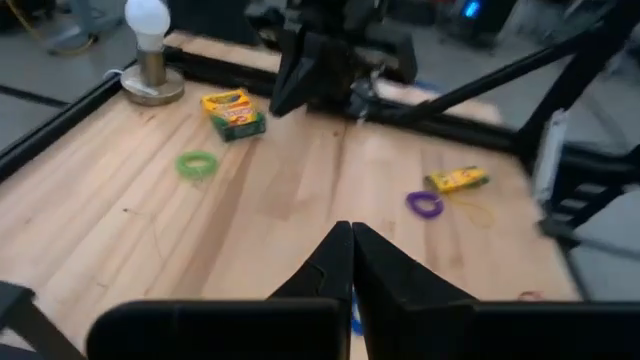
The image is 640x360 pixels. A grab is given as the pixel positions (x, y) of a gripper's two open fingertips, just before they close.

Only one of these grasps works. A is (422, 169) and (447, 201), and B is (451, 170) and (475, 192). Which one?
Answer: B

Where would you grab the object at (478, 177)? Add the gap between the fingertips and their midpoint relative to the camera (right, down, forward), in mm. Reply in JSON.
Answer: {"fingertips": [[448, 170], [469, 194]], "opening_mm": 55, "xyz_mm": [218, -2, 519]}

